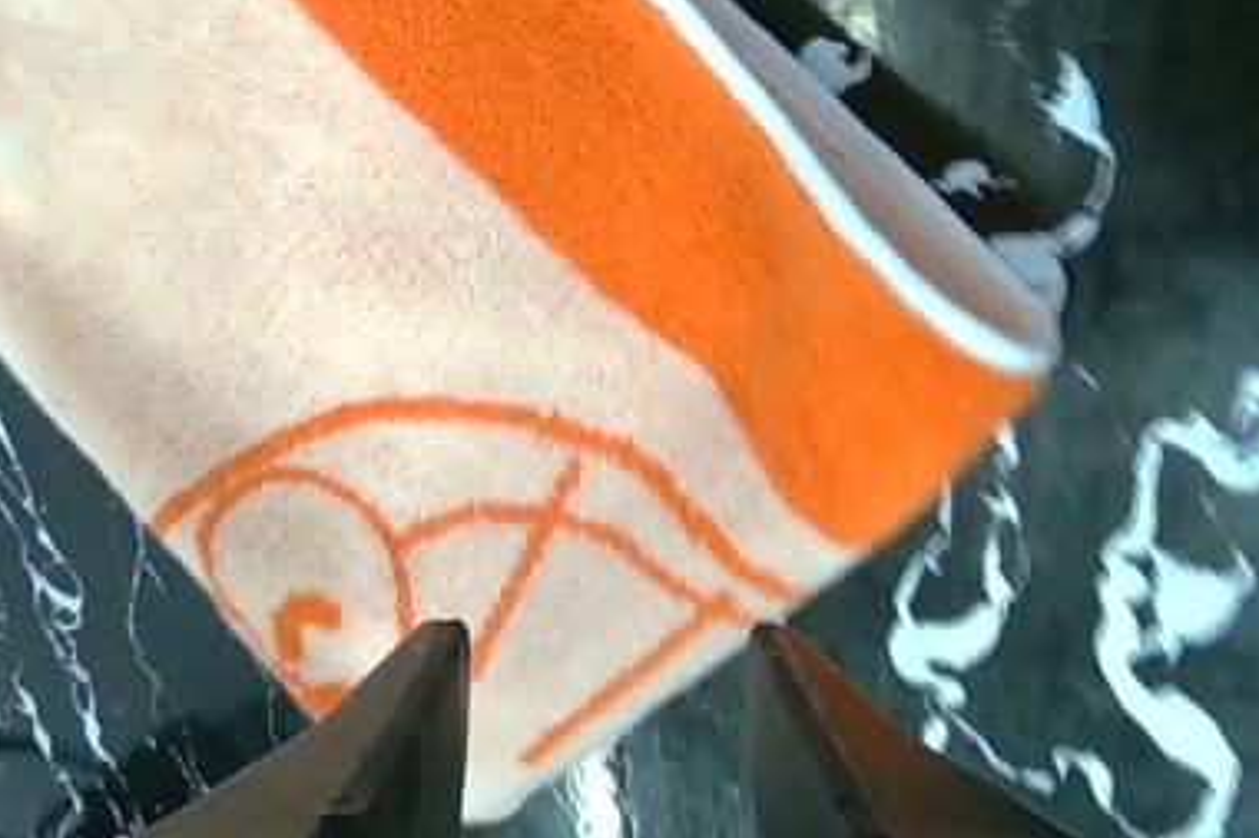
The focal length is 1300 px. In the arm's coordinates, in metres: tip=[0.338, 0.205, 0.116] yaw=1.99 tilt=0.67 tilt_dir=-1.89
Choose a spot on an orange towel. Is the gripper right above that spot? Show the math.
Orange towel: pixel (448, 269)
Spot straight below the gripper: (857, 421)
Offset right in the picture ≈ -0.082 m
Offset up in the picture ≈ 0.013 m
Picture right, in the arm's axes = (cos(yaw), sin(yaw)) = (cos(1.99), sin(1.99)) = (-0.407, 0.913)
Picture up, in the arm's axes = (-sin(yaw), cos(yaw)) = (-0.913, -0.407)
Move = offset right × picture right + offset up × picture up = -0.082 × (-0.407, 0.913) + 0.013 × (-0.913, -0.407) = (0.022, -0.080) m
Target = tip + move = (0.338, 0.205) + (0.022, -0.080) = (0.360, 0.125) m
Length of the move = √(0.022² + (-0.080)²) = 0.083 m
Lined up (within 0.02 m)? 0.083 ≥ 0.02, so no
